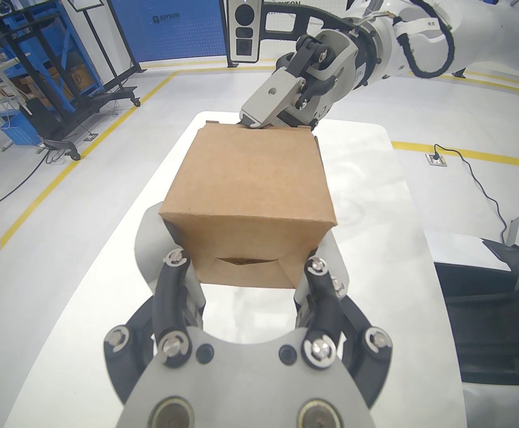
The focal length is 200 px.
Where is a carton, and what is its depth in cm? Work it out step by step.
Position in the image: (247, 178)
Edge pixels: (163, 200), (334, 211)
Size in the image = sqrt((334 - 163)^2 + (211 - 200)^2) = 171 px
Actual size: about 7.9 cm
Depth = focal length * actual size / size in the image = 200 * 7.9 / 171 = 9.2 cm
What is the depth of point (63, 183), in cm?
146.0
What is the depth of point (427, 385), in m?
0.218
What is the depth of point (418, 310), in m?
0.277
